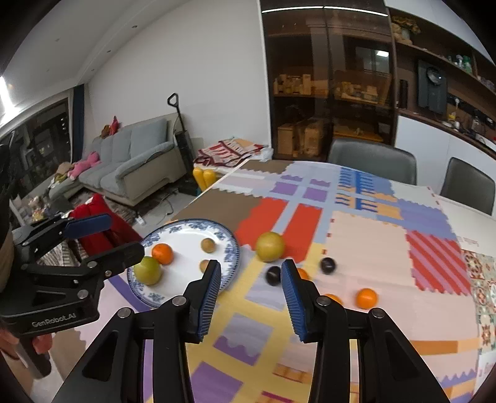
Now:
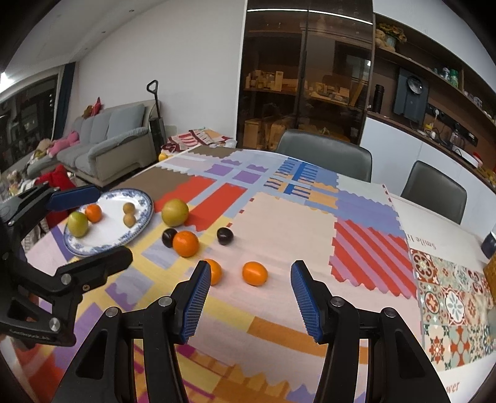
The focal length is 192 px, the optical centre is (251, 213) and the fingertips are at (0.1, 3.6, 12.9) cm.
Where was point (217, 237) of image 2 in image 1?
[320, 267]
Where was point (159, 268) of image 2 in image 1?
[272, 310]
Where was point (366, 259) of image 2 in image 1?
[435, 267]
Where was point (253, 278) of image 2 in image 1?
[366, 303]
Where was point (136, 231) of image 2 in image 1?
[230, 273]
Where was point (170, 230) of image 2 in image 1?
[275, 269]
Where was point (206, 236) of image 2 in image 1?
[307, 267]
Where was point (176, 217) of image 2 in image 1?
[276, 253]
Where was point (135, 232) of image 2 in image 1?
[229, 274]
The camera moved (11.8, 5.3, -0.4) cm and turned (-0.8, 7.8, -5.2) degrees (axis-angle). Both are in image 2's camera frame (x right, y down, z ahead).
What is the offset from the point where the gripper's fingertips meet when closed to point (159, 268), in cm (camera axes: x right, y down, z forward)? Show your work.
Match in image 1: (272, 310)
Lens distortion: too large to triangulate
Estimated depth ≈ 25.0 cm
Right of the camera ≈ -13.4 cm
Down from the camera ≈ 8.0 cm
From the fingertips = (right, down, depth) - fingertips = (-13.4, 8.0, 25.0) - (0.1, 3.6, 12.9) = (-13.5, 4.4, 12.1) cm
Between the fingers? no
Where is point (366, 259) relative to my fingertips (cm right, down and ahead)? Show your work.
Match in image 1: (435, 267)
Lens distortion: too large to triangulate
Estimated depth ≈ 29.0 cm
Right of the camera ≈ 20.7 cm
Down from the camera ≈ 8.2 cm
From the fingertips = (right, down, depth) - fingertips = (20.7, 8.2, 29.0) - (0.1, 3.6, 12.9) = (20.6, 4.6, 16.1) cm
Between the fingers? no
